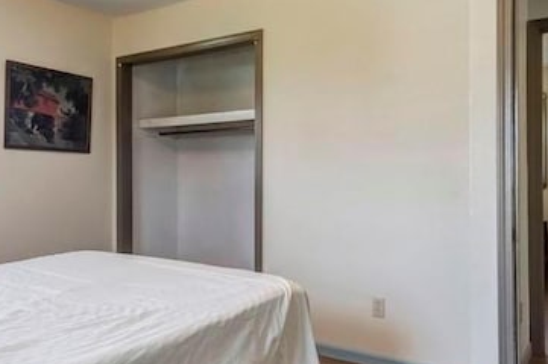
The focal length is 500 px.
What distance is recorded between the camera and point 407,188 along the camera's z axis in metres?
3.05

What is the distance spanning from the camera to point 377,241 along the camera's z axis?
3142mm

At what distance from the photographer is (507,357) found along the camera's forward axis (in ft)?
8.09

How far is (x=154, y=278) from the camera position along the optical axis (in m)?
2.05

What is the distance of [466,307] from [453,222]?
0.46 metres

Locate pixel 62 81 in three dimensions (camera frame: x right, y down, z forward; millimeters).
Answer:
(-1613, -773, 3643)

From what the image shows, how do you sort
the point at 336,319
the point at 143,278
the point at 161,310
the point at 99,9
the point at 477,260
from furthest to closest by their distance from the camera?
1. the point at 99,9
2. the point at 336,319
3. the point at 477,260
4. the point at 143,278
5. the point at 161,310

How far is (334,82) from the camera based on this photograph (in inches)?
128

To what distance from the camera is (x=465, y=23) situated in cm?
288

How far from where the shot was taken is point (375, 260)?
315 cm

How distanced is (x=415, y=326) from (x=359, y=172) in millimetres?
945

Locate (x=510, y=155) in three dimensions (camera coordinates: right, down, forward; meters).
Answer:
(1.05, -0.12, 2.46)

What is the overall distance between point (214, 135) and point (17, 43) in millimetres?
1893

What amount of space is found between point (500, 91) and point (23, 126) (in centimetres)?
294

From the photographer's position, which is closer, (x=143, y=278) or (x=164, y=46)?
(x=143, y=278)

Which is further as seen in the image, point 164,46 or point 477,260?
point 164,46

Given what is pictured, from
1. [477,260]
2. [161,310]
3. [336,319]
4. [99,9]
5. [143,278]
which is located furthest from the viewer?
[99,9]

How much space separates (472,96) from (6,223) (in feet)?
9.63

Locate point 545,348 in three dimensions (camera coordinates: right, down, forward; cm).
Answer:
(176, 110, 364)

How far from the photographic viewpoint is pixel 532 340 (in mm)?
3531

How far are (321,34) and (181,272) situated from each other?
1880 mm

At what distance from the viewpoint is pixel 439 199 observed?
2965 millimetres

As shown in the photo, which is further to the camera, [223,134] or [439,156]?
[223,134]
